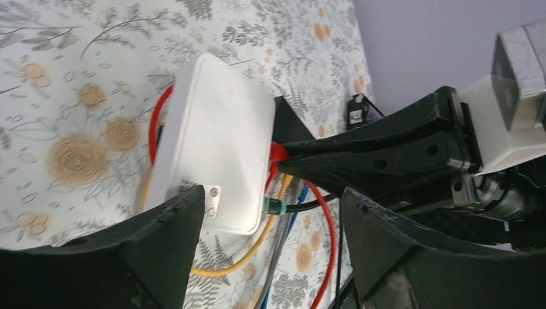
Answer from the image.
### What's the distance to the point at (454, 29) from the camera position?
65 cm

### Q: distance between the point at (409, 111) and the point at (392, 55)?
65 cm

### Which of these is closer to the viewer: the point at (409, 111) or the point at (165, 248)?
the point at (165, 248)

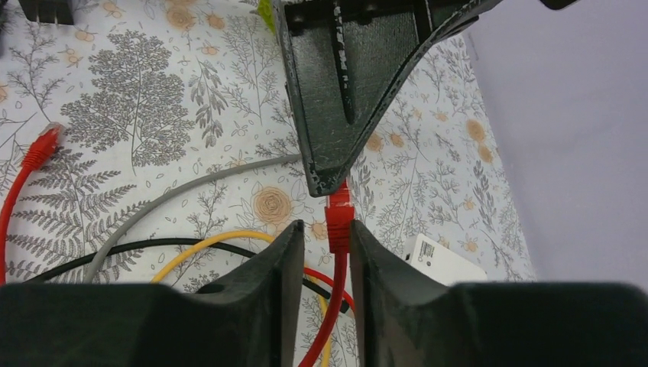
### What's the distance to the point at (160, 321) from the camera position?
3 cm

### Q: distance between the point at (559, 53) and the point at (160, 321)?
58 cm

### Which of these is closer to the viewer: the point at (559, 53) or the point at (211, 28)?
the point at (211, 28)

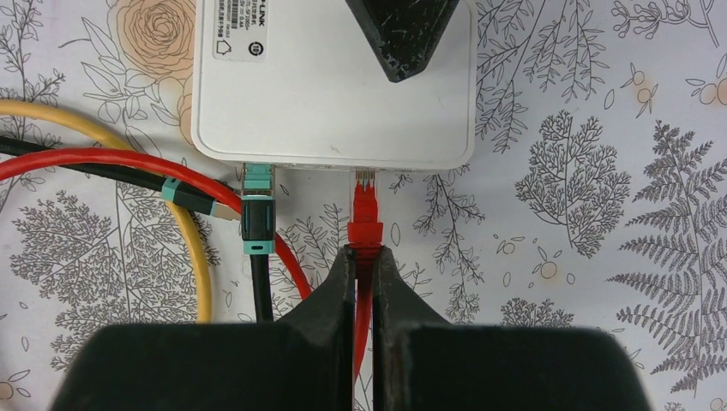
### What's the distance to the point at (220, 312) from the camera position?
18 cm

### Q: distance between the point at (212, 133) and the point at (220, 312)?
9 cm

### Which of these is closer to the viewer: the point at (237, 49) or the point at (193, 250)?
the point at (237, 49)

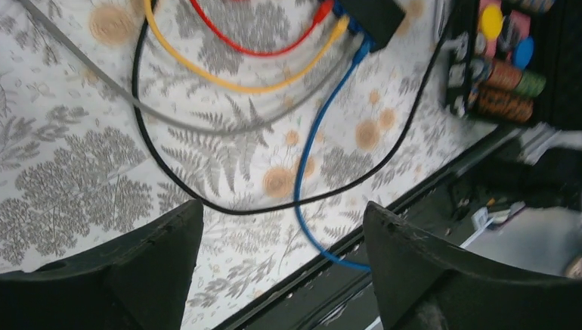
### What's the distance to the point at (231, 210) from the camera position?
37 cm

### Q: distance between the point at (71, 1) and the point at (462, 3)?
51 cm

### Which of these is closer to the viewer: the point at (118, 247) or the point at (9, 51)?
the point at (118, 247)

